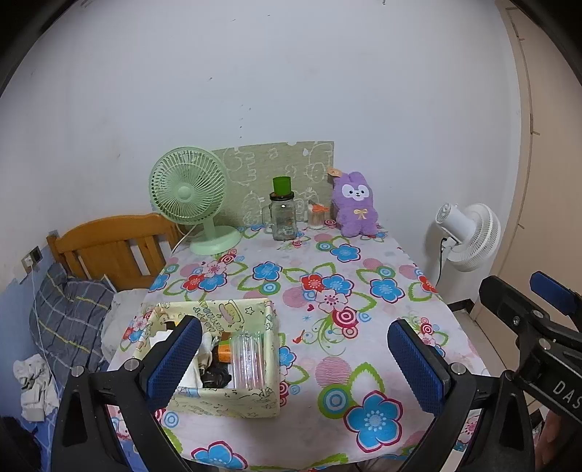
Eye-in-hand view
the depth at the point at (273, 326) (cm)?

Approx. 29.6 centimetres

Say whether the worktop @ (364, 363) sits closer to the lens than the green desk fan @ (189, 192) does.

Yes

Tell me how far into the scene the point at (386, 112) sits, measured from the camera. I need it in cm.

Approx. 60.7 centimetres

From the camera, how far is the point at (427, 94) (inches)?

Approx. 22.0 inches

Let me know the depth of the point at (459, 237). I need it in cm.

Approx. 67.2 centimetres

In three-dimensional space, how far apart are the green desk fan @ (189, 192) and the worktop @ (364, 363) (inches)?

Approx. 20.3 inches

